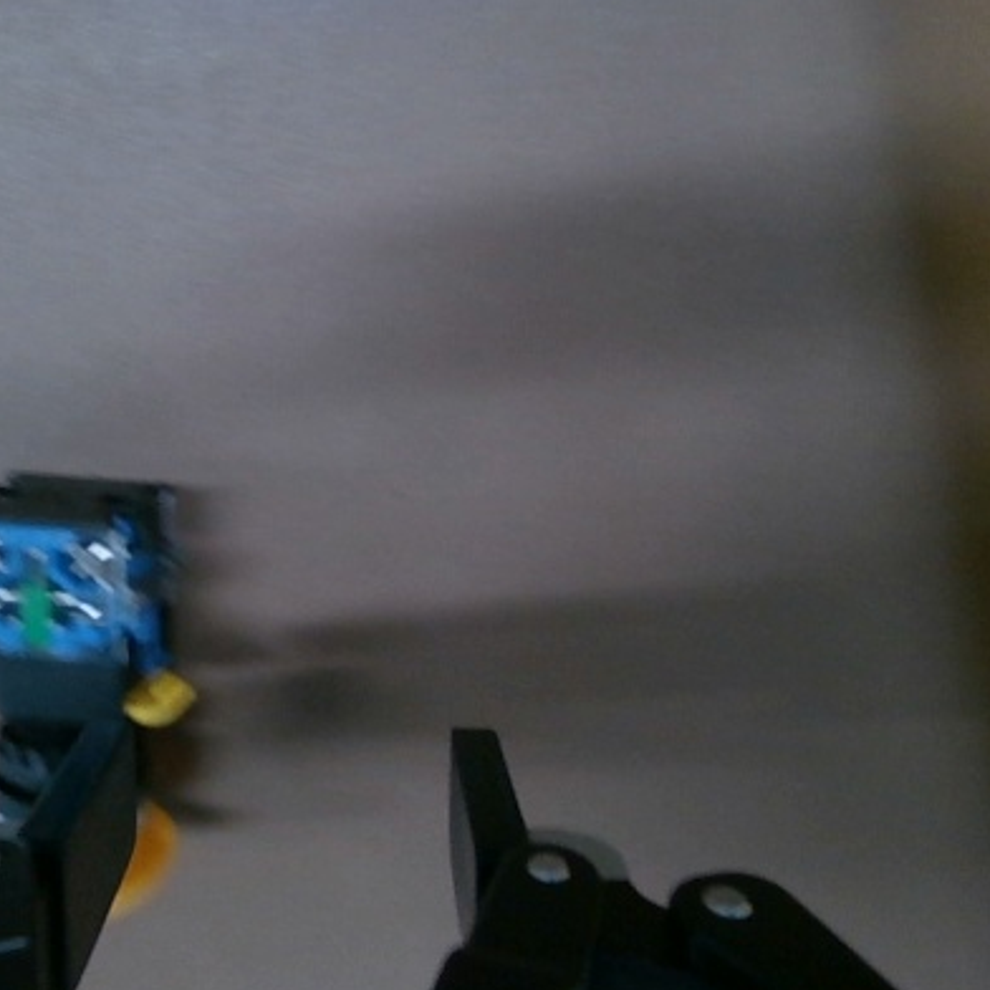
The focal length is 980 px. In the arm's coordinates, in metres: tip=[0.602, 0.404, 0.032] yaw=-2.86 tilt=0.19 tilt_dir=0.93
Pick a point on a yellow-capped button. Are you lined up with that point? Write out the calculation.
Yellow-capped button: pixel (160, 700)
Going straight down, the gripper lands at: (330, 681)
Offset right in the picture: about -0.027 m
Offset up in the picture: about 0.008 m
Picture right, in the arm's axes = (cos(yaw), sin(yaw)) = (cos(-2.86), sin(-2.86)) = (-0.961, -0.278)
Picture up, in the arm's axes = (-sin(yaw), cos(yaw)) = (0.278, -0.961)
Move = offset right * picture right + offset up * picture up = -0.027 * (-0.961, -0.278) + 0.008 * (0.278, -0.961) = (0.028, 0.000) m
Goal = tip + move = (0.602, 0.404) + (0.028, 0.000) = (0.630, 0.404) m
Distance to move = sqrt(0.028^2 + 0.000^2) = 0.028 m
Lined up (within 0.02 m)? 0.028 >= 0.02, so no
